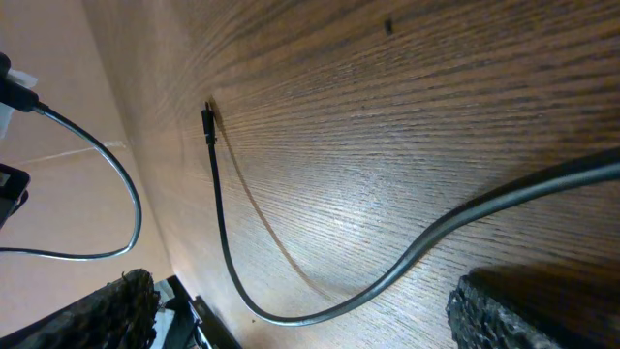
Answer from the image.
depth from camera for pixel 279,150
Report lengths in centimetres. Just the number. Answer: 16.7
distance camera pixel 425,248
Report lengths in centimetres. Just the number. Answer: 10.3
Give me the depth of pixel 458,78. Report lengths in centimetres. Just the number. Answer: 7.9
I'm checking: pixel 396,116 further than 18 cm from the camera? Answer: No.
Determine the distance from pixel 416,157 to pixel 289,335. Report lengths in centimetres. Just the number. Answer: 20.4
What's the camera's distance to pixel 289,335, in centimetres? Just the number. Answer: 24.6
